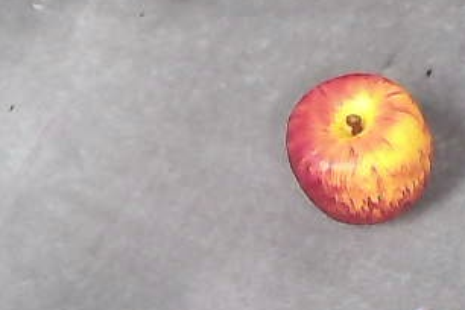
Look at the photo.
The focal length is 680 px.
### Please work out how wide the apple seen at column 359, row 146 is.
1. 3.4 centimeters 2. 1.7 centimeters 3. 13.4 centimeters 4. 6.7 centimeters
4

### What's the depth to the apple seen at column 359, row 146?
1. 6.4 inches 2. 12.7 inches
2

